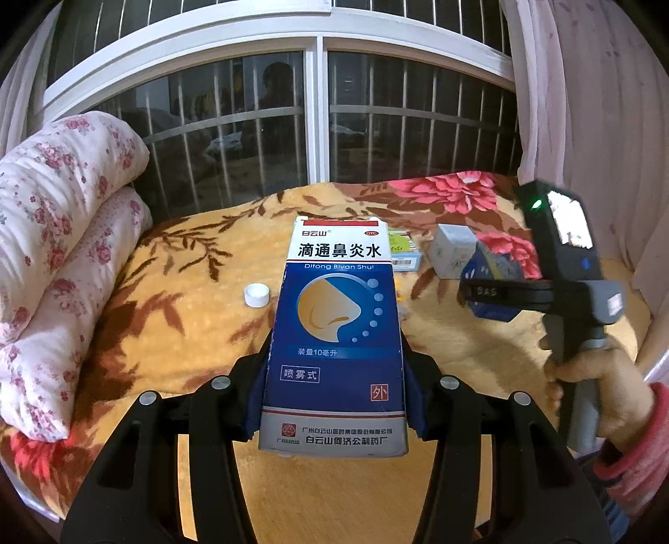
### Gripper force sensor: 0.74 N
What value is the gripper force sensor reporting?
0.74 N

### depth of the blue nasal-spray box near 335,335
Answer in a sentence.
Relative to the camera, the blue nasal-spray box near 335,335 sits at a depth of 9.4 centimetres.

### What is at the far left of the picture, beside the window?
It is a folded stack of puffy white bedding with a pink flower print.

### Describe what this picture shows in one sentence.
A black gripper holds a medicine box above a flowery bedspread by a barred window, while a person's hand at the right grips a similar dark device with a lit screen.

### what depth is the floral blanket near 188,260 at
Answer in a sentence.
The distance between the camera and the floral blanket near 188,260 comes out to 39.1 centimetres.

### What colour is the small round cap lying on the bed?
White

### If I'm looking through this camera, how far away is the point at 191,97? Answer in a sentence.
From the viewpoint of this photo, the point at 191,97 is 49.8 centimetres away.

